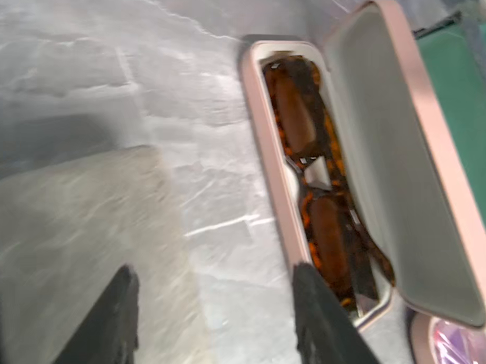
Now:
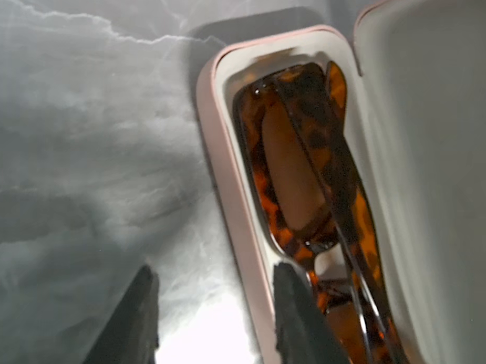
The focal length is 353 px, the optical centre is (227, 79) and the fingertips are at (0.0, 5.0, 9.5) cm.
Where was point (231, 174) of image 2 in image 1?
[262, 110]
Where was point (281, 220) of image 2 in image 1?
[286, 143]
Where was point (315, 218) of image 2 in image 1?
[306, 148]
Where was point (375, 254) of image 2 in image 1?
[341, 165]
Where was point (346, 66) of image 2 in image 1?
[320, 65]
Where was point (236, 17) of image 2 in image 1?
[260, 33]
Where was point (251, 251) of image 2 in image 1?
[274, 156]
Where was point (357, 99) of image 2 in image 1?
[326, 82]
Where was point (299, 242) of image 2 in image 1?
[297, 158]
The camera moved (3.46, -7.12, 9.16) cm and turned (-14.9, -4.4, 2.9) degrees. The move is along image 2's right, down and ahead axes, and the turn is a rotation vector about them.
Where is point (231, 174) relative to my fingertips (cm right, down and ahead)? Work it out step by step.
Same point in image 1: (262, 110)
Lens distortion: small
With the camera's turn undone = (262, 110) rotated by (14.9, 4.4, -2.9) degrees = (290, 15)
Parallax in y = 15 - 174 = -159 px
Pixels from centre = 15 - 79 = -64 px
Depth = (focal length * move down - pixels from centre * move ahead) / parallax = (353 * (-7.12) - (-64) * 9.16) / (-159) = (-2513.36 - (-586.24)) / (-159) = -1927.12 / (-159) = 12.1 cm
Right of the camera: about 0.1 cm
Down from the camera: about 3.1 cm
Offset = (right, down, depth) - fingertips = (0.1, 3.1, 12.1) - (0.0, 5.0, 9.5) = (0.1, -1.9, 2.6) cm
Between the fingers? no
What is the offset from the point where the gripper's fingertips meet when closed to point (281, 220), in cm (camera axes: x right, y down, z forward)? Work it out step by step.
Same point in image 1: (286, 143)
Lens distortion: small
With the camera's turn undone = (286, 143) rotated by (14.9, 4.4, -2.9) degrees = (314, 47)
Parallax in y = 47 - 220 = -173 px
Pixels from centre = 47 - 79 = -32 px
Depth = (focal length * move down - pixels from centre * move ahead) / parallax = (353 * (-7.12) - (-32) * 9.16) / (-173) = (-2513.36 - (-293.12)) / (-173) = -2220.24 / (-173) = 12.8 cm
Right of the camera: about 1.9 cm
Down from the camera: about 4.8 cm
Offset = (right, down, depth) - fingertips = (1.9, 4.8, 12.8) - (0.0, 5.0, 9.5) = (1.9, -0.2, 3.3) cm
Between the fingers? no
